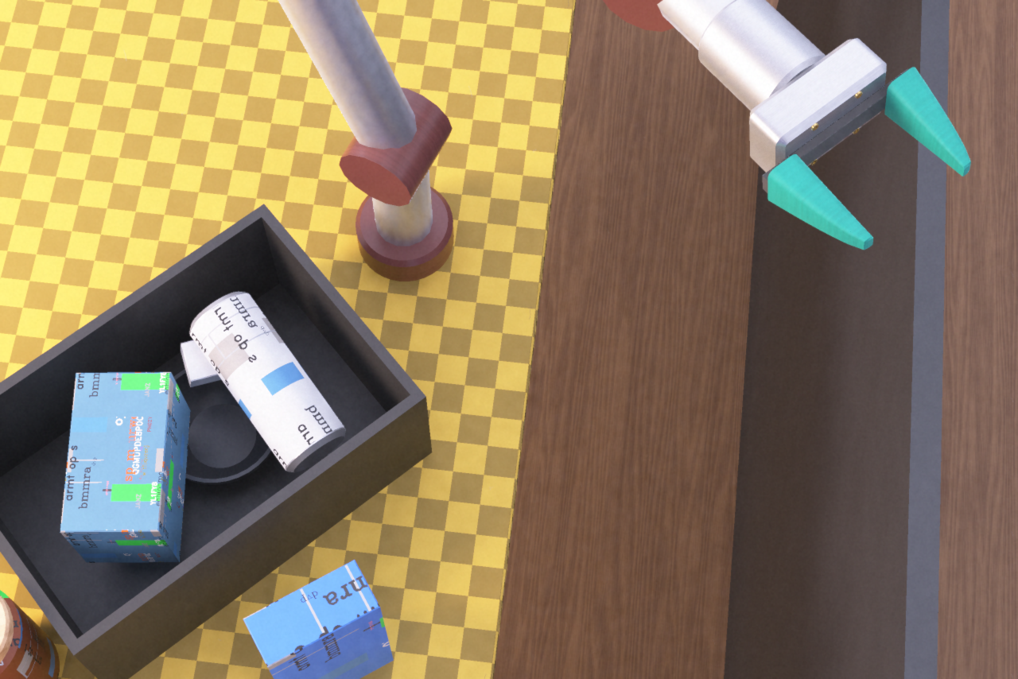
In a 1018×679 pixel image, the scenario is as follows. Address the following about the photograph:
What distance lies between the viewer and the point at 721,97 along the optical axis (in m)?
2.409

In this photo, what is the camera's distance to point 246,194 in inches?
56.06

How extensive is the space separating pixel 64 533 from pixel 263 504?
0.139 metres

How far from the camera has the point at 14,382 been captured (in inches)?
48.30

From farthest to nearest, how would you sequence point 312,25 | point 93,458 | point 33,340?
1. point 33,340
2. point 93,458
3. point 312,25

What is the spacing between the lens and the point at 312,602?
112.5 cm

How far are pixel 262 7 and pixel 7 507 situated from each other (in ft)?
1.608

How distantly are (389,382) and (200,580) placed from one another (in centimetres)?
19.8

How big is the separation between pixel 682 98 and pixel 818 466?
101.8 centimetres

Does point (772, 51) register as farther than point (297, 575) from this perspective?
No

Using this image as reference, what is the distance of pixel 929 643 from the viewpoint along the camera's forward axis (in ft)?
3.462

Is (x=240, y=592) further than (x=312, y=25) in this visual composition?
Yes

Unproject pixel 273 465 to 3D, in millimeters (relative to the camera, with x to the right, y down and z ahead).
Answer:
(-183, 98, 1326)

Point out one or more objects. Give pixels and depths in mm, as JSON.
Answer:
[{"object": "box", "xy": [324, 630], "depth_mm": 1117}]

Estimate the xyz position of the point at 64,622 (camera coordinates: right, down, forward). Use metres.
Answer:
(-0.302, 0.192, 1.158)

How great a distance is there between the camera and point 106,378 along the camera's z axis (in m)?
1.227

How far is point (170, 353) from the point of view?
1354 millimetres

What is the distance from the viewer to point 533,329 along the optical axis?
1377 mm
